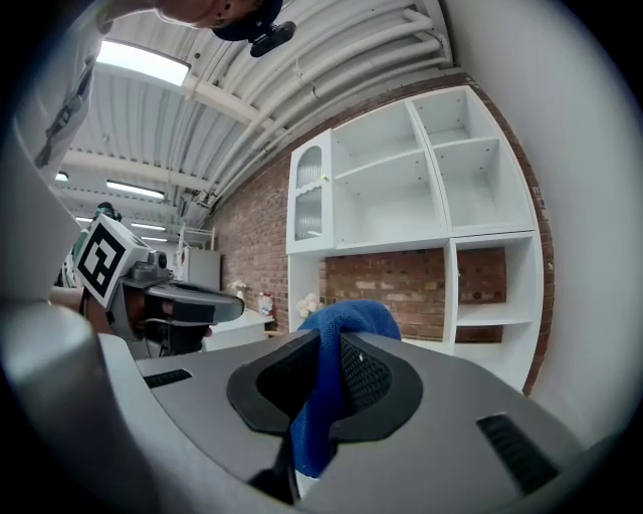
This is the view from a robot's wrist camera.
how far the white shelving seen at (422,191) from the spot at (204,231)
Tell me briefly. Answer: The distance is about 3.50 m.
closest to cam between the spot at (434,241) and the spot at (231,244)? Tell me briefly. Answer: The spot at (434,241) is closer to the camera.
Given the spot at (268,159) and the white shelving seen at (422,191), return the one closer to the camera. Tell me briefly. Answer: The white shelving seen at (422,191).
If I'm looking through this camera, how far away is the spot at (204,231)? Tell me briefly. Answer: Its depth is about 2.54 m.
So how far away from us is the spot at (291,151) in this picture? Tell me briefly. Answer: About 1.38 m from the camera.
the spot at (242,235) further than 4 m from cam
Return a boolean. Answer: false
How far is the spot at (291,151) located from the spot at (434,241)? Tell me briefly. Answer: Around 1.58 m, point to point.
